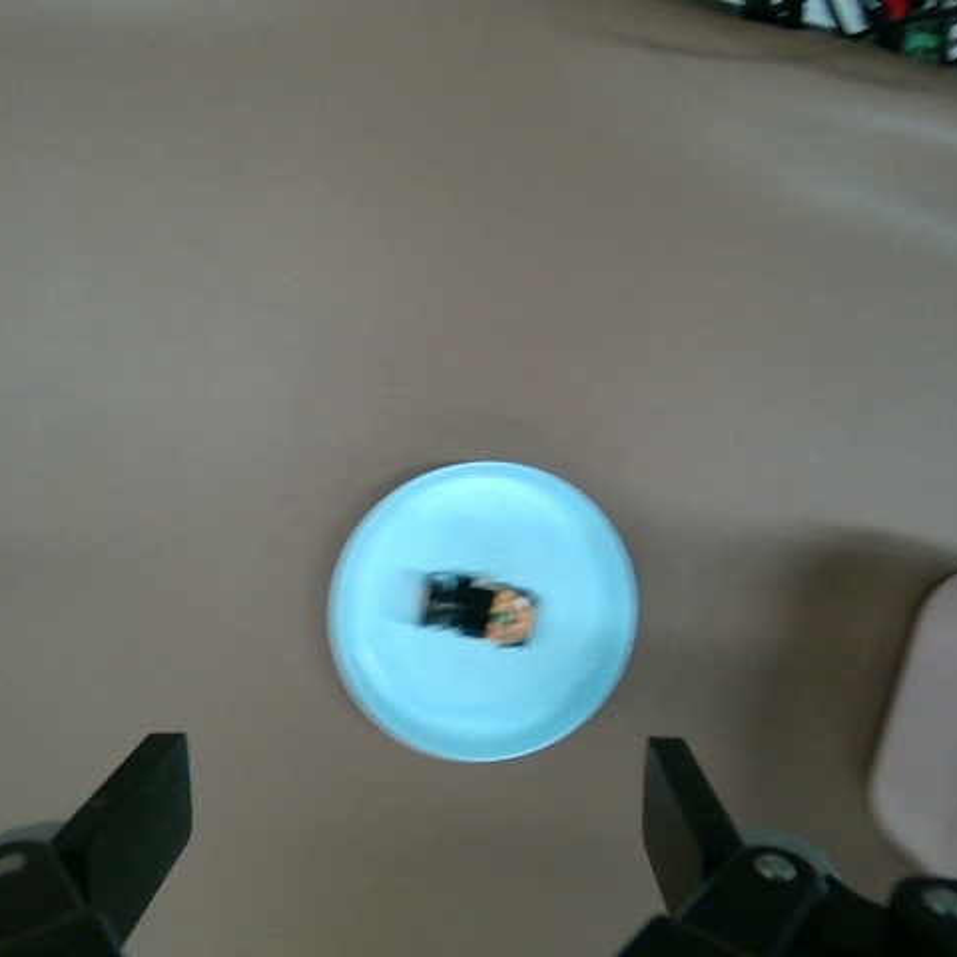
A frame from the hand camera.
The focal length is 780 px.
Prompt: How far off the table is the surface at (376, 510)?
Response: about 1.7 cm

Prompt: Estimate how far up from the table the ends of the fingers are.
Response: about 32.5 cm

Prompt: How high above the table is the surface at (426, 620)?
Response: about 1.6 cm

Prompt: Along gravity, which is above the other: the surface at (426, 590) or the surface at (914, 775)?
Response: the surface at (914, 775)

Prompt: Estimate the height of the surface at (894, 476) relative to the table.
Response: about 0.0 cm

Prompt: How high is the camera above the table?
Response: about 48.6 cm

